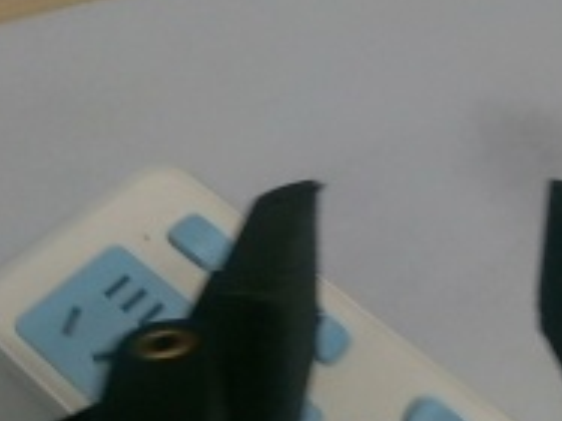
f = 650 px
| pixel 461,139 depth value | 26.6 cm. |
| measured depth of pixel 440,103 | 27.8 cm. |
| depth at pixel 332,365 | 17.6 cm. |
